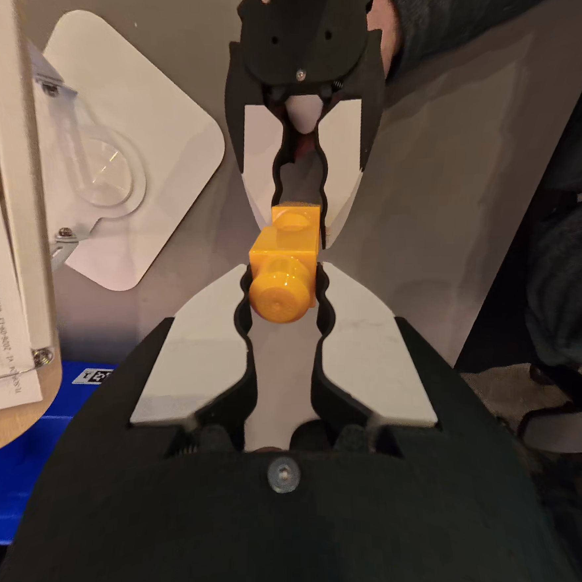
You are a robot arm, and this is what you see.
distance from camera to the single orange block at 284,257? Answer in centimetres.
11.8 cm
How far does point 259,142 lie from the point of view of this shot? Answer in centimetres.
17.4 cm
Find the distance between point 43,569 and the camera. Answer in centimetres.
3.8 cm
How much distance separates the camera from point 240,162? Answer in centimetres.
18.0 cm
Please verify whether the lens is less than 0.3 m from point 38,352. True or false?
true
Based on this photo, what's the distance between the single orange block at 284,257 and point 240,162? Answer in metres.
0.100 m
